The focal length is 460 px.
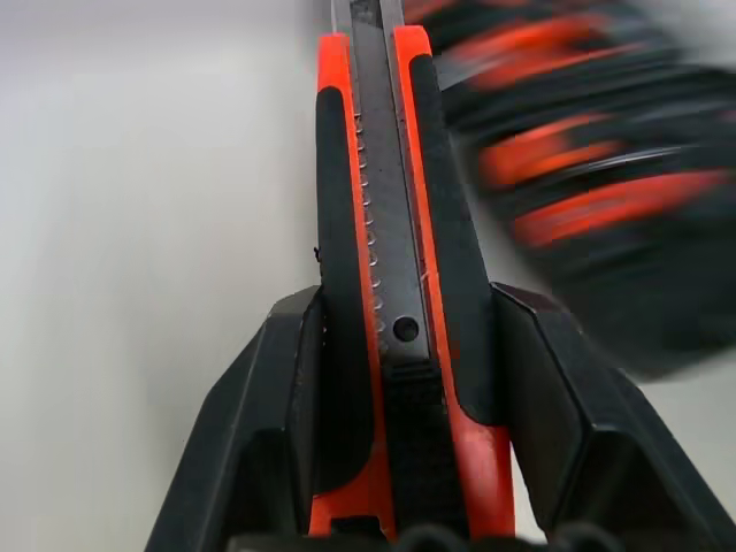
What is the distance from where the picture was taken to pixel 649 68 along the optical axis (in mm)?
191

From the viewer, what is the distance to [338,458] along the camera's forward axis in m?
0.08

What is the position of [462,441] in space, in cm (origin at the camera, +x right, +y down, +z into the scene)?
(1.6, 2.9, 7.9)

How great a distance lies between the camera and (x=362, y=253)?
94mm

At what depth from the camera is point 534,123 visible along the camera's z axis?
183 millimetres

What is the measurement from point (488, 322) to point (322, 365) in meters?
0.03

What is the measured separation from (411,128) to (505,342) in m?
0.06

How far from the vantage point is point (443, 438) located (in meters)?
0.08

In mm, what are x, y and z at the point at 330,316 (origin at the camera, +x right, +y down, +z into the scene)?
(-7, 8, 89)

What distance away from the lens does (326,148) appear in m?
0.11

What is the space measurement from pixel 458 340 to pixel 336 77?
75 mm

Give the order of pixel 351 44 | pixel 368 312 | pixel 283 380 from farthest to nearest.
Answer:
pixel 351 44 > pixel 368 312 > pixel 283 380

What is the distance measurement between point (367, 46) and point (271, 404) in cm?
10.1

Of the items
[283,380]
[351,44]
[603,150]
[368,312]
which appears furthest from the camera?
[603,150]

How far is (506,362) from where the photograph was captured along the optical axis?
0.263 feet

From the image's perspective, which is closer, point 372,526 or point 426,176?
point 372,526

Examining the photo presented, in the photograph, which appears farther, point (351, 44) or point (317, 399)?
point (351, 44)

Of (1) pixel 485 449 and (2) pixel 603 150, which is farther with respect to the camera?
(2) pixel 603 150

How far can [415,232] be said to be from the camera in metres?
0.10

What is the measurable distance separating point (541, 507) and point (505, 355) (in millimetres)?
25

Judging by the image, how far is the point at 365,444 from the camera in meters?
0.08

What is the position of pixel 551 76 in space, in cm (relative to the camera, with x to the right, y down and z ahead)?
(7.7, -8.4, 19.1)
